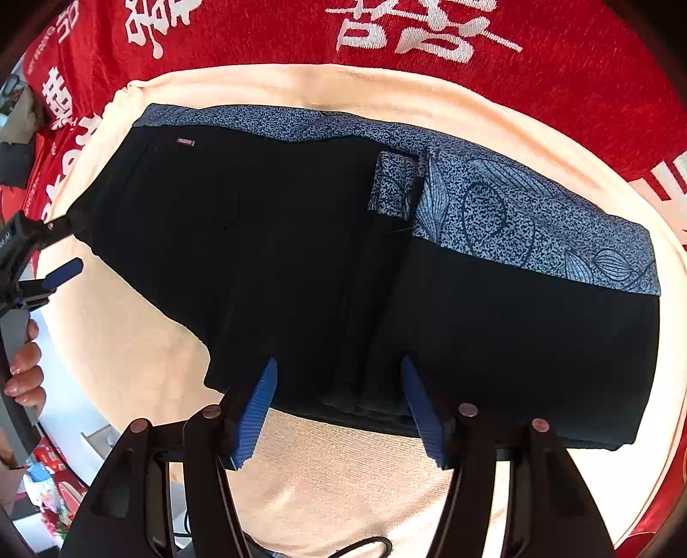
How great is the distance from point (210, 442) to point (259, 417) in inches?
1.12

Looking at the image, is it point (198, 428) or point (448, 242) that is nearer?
point (198, 428)

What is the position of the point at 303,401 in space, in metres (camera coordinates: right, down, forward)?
(-0.018, 0.057, 0.133)

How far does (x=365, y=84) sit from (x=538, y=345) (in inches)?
9.22

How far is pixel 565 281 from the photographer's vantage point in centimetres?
11.3

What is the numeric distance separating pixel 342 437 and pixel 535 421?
0.122 meters

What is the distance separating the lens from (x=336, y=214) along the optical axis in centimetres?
14.8

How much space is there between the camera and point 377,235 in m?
0.138

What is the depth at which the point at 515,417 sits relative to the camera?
10.6 cm

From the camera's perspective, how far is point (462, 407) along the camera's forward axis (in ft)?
0.249

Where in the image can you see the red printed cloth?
(580, 77)

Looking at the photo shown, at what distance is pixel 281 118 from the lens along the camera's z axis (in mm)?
177

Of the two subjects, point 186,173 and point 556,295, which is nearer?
point 556,295

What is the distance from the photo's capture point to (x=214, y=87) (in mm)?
230

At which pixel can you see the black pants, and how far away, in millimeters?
[301,258], 147 millimeters

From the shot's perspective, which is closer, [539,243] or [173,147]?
[539,243]

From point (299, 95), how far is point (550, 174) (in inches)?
9.79

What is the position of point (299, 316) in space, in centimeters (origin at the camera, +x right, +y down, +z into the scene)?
(-2.0, 1.2, 14.1)

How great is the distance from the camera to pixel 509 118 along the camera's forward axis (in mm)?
148
